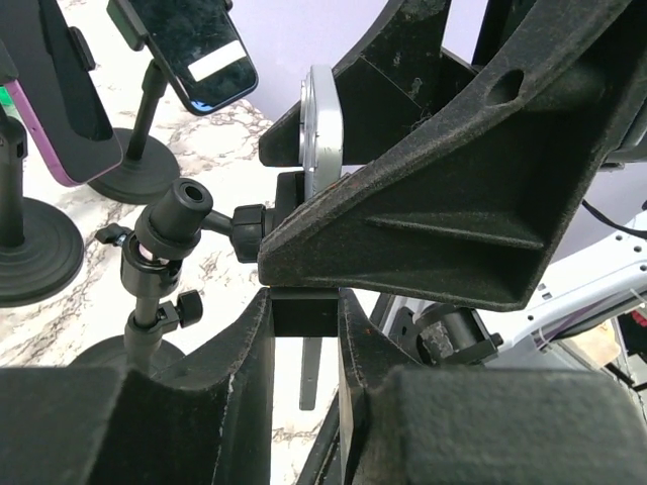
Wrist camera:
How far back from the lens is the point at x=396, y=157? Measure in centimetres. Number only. 9.9
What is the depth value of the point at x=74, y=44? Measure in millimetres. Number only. 247
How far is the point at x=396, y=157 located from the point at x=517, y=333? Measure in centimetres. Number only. 35.4
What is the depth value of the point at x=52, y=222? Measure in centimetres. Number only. 37.7
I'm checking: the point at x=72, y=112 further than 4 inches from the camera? yes
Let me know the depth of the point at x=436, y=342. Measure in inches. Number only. 16.4
